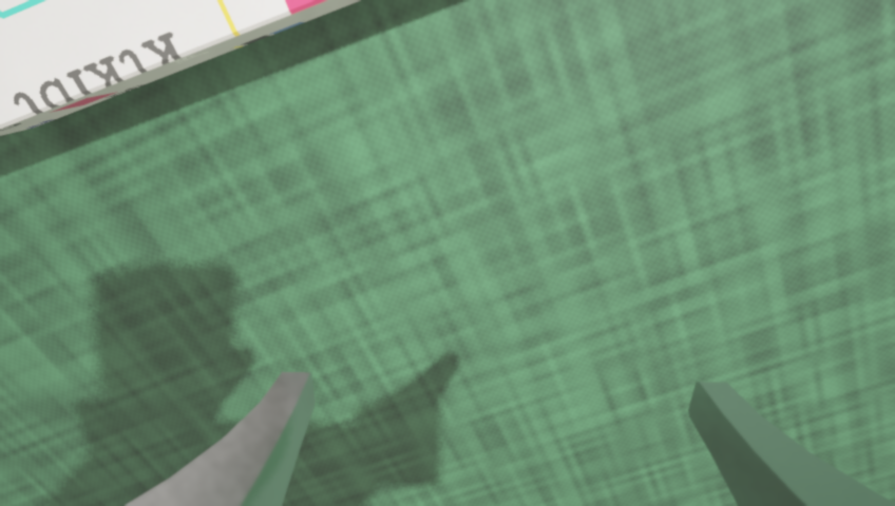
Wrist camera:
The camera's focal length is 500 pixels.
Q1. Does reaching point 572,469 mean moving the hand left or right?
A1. right

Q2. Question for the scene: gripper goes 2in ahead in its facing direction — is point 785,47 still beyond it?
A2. yes

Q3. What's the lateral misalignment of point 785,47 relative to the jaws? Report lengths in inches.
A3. 3.3in to the right

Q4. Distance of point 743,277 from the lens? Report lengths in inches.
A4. ~6.7in

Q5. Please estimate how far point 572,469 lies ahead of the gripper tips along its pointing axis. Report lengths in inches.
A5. ~3.3in

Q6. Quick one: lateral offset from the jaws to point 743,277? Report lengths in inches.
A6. 3.5in to the right

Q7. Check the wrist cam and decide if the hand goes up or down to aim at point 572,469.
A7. down

